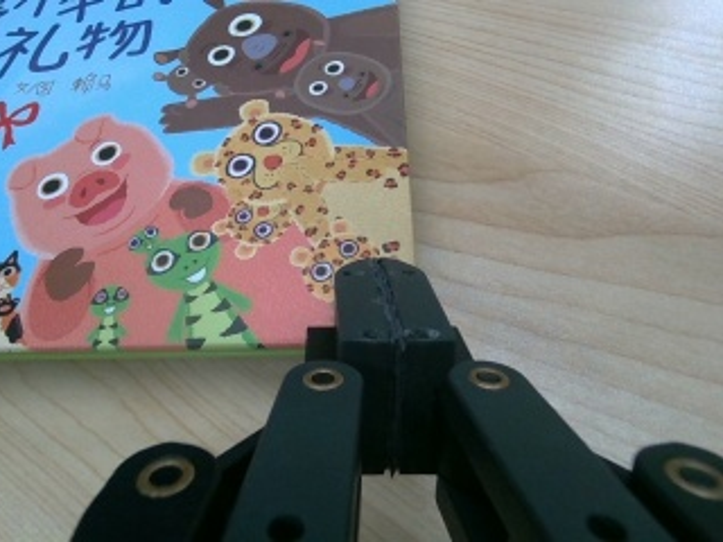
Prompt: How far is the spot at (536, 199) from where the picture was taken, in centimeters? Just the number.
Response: 14.9

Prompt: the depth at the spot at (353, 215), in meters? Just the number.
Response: 0.127

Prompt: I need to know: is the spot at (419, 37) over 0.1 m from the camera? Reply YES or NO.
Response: YES

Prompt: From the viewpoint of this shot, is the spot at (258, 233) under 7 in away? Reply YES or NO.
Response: YES

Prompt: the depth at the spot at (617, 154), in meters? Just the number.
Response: 0.154

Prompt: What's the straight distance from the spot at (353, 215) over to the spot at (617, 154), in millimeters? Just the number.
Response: 88

